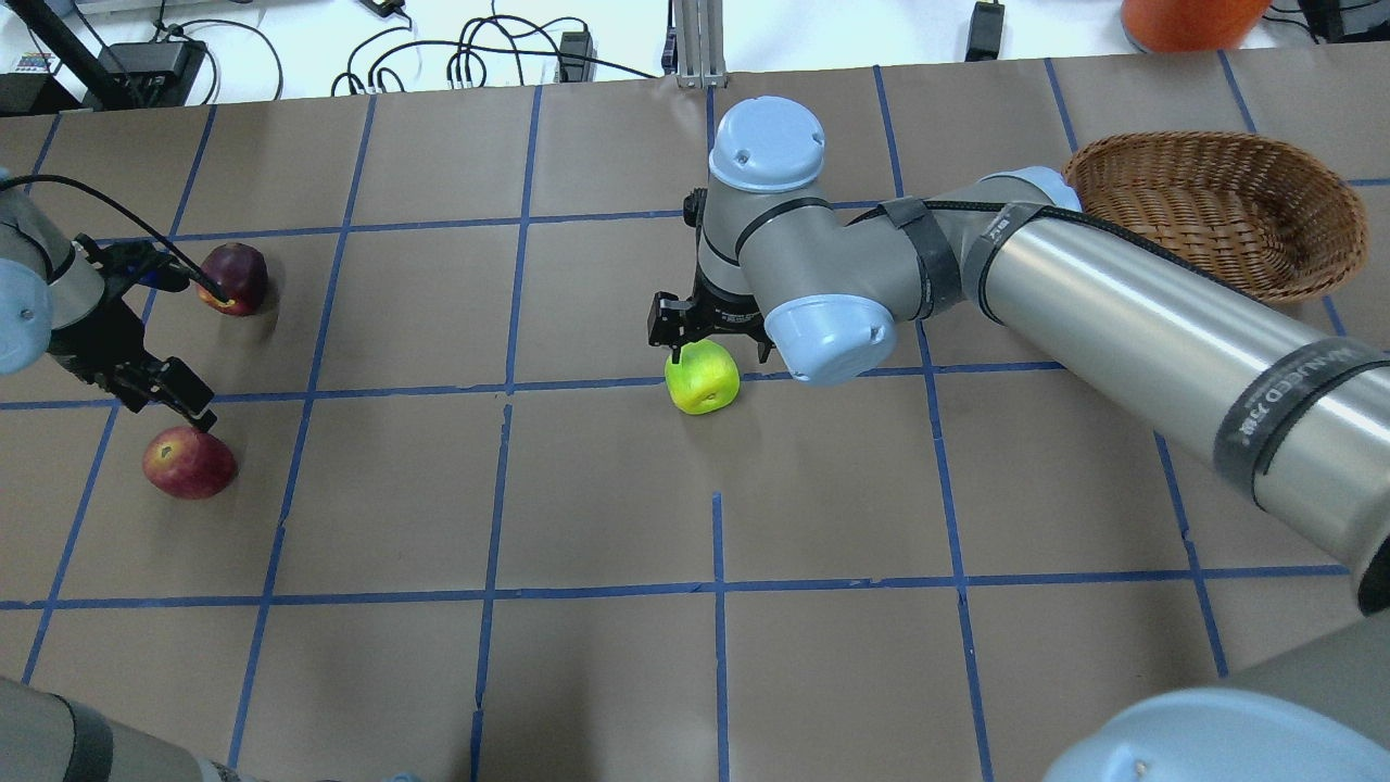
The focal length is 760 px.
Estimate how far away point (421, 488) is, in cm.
85.0
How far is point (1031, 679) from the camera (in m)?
0.736
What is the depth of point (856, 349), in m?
0.480
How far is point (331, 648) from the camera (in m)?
0.781
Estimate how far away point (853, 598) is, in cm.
77.3
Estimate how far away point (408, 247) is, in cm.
98.6
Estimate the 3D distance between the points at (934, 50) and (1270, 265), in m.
0.568
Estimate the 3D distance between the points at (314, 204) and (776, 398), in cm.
68.4
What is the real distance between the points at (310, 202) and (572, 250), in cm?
38.0
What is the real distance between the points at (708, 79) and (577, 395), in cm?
48.9
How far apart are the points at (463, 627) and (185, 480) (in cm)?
34.1
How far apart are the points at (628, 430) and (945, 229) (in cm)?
46.5
